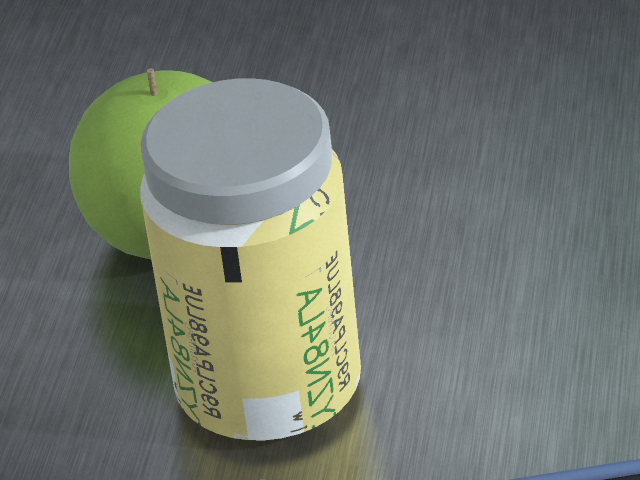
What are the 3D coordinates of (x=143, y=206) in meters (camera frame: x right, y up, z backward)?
(-0.055, 0.010, -0.668)

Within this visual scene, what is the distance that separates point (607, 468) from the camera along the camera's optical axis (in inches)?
26.87

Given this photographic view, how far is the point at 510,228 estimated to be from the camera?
78.4 cm

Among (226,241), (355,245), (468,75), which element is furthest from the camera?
(468,75)

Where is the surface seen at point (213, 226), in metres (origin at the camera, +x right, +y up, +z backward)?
(-0.032, 0.004, -0.651)

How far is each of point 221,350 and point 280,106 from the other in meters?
0.080

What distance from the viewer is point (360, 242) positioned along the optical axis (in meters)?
0.785

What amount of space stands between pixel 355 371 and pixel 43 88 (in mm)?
230

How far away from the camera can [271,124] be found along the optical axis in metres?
0.662

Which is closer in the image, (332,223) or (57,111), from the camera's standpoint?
(332,223)

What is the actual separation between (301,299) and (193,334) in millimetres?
38

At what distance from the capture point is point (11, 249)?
2.619 ft

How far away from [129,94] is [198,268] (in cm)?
12.0

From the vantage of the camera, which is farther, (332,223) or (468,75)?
(468,75)

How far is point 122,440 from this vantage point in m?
0.717

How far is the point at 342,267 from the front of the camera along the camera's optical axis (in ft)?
2.236

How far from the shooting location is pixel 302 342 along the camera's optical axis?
0.680 m
